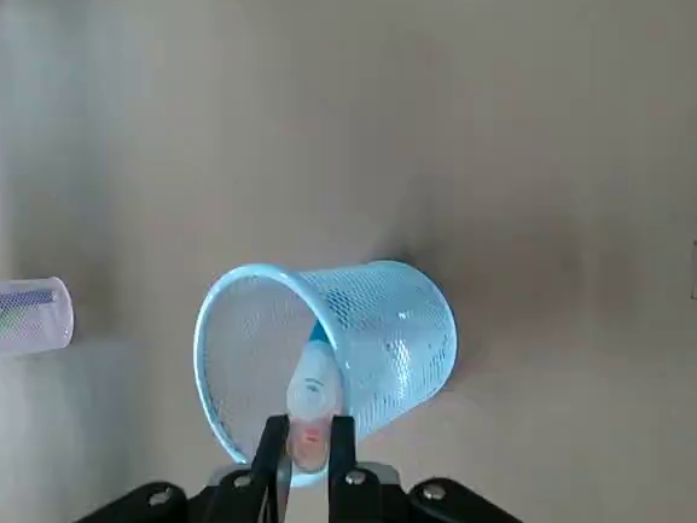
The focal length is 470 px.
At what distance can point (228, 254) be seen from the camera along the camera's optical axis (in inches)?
13.45

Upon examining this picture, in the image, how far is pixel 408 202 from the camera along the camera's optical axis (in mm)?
253

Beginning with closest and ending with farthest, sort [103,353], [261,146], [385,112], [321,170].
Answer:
[385,112] → [321,170] → [261,146] → [103,353]

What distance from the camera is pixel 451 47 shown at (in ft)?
0.772

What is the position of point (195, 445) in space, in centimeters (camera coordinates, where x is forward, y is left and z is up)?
(37.9, 12.7, -15.2)

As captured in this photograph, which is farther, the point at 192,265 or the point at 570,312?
the point at 192,265

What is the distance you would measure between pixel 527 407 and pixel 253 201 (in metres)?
0.214

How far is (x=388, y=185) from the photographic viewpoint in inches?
10.24

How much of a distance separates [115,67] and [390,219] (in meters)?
0.326

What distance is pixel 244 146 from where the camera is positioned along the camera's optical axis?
327 mm

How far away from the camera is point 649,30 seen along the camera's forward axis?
187mm

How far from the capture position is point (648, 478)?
0.632ft

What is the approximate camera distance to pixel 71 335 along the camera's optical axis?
0.504 m

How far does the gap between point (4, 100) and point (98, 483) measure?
1.588 feet

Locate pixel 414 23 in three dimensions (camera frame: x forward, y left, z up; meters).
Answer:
(0.246, -0.034, 0.124)

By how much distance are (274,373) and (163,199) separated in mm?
239

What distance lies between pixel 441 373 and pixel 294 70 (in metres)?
0.204

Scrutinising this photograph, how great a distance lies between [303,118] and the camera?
29.4 centimetres

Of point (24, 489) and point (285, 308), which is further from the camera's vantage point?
point (24, 489)

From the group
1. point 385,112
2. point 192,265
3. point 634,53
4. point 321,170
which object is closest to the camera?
point 634,53

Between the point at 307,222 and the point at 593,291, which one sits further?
the point at 307,222

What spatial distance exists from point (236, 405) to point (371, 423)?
57 mm

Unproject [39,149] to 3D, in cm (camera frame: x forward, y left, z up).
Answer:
(53.1, 35.6, 12.9)
